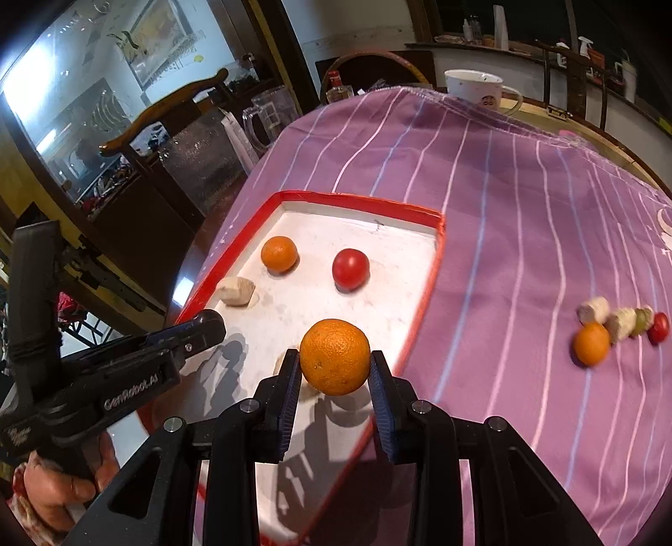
Can you estimate how wide the large orange citrus fruit at pixel <336, 357> actually is? Answer: roughly 0.031 m
Please give distance of the purple striped tablecloth at pixel <525, 218> from the large orange citrus fruit at pixel <336, 357>. Answer: roughly 0.253 m
